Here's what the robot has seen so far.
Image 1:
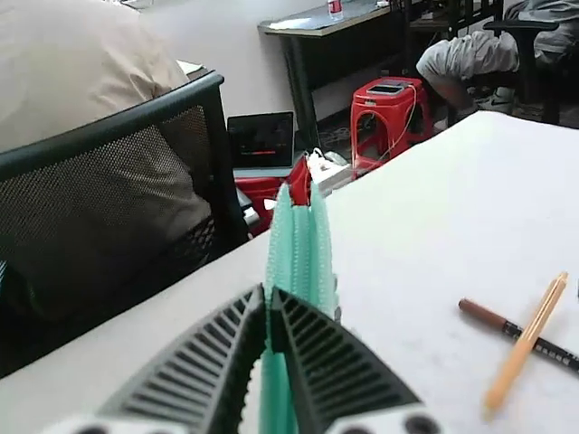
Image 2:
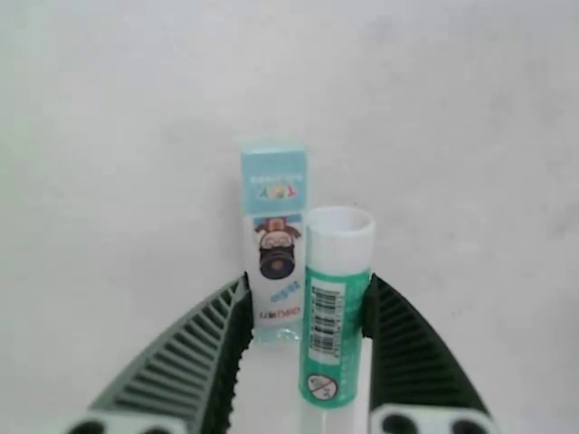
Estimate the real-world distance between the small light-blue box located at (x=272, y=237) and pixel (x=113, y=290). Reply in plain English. It comes to 84 mm.
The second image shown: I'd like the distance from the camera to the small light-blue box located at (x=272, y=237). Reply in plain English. The camera is 116 mm from the small light-blue box located at (x=272, y=237).
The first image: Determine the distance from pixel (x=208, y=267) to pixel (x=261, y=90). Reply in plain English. My estimate is 1992 mm.
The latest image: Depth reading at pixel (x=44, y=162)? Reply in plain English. Maybe 143 mm.
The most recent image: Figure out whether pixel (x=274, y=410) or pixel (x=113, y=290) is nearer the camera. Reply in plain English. Pixel (x=113, y=290), I think.
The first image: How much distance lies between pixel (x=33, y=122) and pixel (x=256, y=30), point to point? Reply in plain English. ~1876 mm
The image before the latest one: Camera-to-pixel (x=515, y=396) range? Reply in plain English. I'd say 306 mm.
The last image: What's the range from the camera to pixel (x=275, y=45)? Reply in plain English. About 128 mm.
